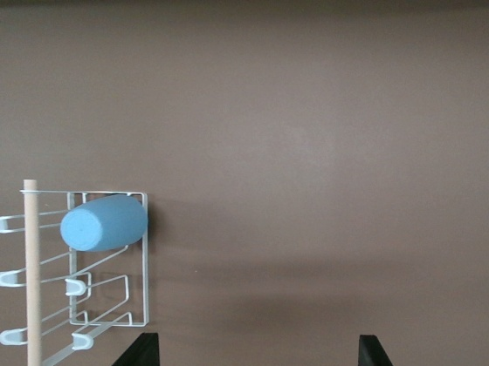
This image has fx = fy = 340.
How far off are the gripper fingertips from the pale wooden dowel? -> 385 millimeters
